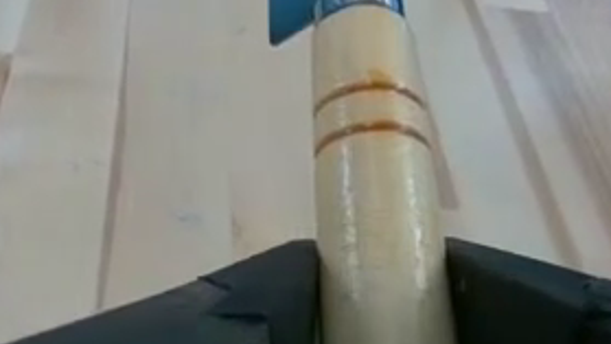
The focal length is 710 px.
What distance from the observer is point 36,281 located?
22.6 centimetres

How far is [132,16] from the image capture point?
31.9cm

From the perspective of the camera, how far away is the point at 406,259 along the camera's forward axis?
91mm

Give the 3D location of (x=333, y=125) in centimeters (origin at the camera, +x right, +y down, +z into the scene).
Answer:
(0.4, -0.7, 10.2)

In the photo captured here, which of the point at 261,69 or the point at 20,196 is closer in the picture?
the point at 20,196

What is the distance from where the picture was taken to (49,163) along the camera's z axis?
0.843 feet

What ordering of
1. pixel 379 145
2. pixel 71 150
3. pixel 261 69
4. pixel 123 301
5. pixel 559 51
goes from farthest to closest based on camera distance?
1. pixel 559 51
2. pixel 261 69
3. pixel 71 150
4. pixel 123 301
5. pixel 379 145

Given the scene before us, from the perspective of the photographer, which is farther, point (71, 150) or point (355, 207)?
point (71, 150)

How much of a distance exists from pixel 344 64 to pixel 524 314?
0.157 feet

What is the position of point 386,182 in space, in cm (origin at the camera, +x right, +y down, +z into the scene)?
(1.1, 0.1, 9.6)

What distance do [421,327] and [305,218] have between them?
0.563ft

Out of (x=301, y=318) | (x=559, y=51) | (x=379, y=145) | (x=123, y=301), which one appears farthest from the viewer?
(x=559, y=51)

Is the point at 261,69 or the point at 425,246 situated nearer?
the point at 425,246

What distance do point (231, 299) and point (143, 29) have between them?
26.0 cm

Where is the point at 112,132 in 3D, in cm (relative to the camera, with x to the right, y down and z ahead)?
(-7.4, -1.5, 27.2)

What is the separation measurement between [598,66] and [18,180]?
27.8 centimetres

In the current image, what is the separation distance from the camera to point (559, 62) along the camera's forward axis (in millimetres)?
354

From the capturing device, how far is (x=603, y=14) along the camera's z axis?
391mm

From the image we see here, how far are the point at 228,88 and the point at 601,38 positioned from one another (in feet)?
0.678

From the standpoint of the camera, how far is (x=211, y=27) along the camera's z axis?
1.060ft

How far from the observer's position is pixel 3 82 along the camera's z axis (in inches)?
10.98

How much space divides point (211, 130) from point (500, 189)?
119 millimetres

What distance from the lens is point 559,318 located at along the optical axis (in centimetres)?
6.7
